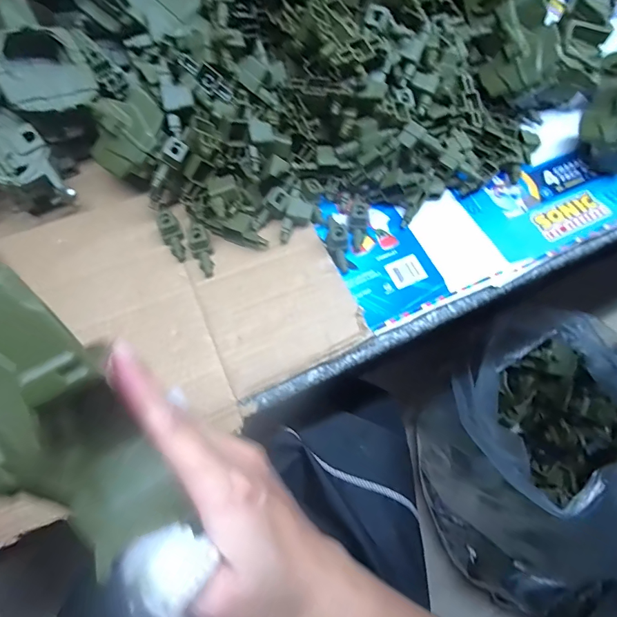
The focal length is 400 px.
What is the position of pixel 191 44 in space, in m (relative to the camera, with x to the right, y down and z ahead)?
(-0.110, -0.248, 0.372)

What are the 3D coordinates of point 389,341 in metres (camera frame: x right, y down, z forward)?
(0.074, 0.030, 0.361)

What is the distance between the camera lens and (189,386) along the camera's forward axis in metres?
0.328

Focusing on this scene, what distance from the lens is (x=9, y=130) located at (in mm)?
345

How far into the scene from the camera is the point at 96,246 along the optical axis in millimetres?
380

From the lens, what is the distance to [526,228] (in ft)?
1.383

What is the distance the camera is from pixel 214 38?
1.202 ft

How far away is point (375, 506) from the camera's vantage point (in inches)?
19.18

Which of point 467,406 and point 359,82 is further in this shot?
point 467,406

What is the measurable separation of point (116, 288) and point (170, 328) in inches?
2.62

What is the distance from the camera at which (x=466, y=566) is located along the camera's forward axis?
78.6 centimetres

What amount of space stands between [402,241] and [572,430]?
755 mm

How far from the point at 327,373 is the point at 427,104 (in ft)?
0.950

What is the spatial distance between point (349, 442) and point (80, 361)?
0.404 metres

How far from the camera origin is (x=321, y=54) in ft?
1.140

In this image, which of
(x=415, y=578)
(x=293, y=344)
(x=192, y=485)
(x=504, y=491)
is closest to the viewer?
(x=192, y=485)

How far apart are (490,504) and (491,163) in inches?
27.43

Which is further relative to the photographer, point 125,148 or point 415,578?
point 415,578

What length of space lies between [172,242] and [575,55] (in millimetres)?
489

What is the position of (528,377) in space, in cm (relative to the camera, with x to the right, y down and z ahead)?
(52.2, 16.3, 94.1)

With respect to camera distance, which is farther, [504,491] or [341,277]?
[504,491]

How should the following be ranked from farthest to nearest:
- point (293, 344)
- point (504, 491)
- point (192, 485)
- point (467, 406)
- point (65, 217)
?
1. point (504, 491)
2. point (467, 406)
3. point (65, 217)
4. point (293, 344)
5. point (192, 485)

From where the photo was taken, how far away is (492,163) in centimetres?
42.2
